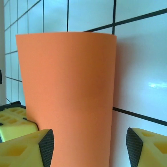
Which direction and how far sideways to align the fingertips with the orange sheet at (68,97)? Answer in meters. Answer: 0.019 m left
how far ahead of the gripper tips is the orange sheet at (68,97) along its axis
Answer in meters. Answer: Roughly 0.036 m
